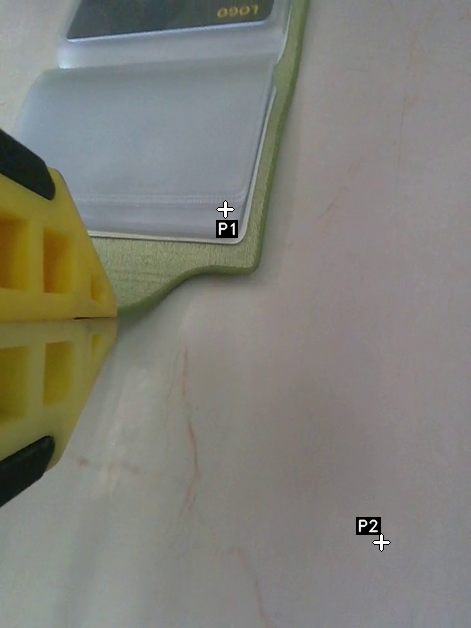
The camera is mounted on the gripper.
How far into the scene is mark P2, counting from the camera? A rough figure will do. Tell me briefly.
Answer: Mark P2 sits 0.09 meters from the camera.
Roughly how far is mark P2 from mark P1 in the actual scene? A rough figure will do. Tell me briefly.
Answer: The estimated distance from mark P1 to mark P2 is 0.10 meters.
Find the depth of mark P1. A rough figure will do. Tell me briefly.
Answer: Looking through the camera, mark P1 is about 0.12 meters away.
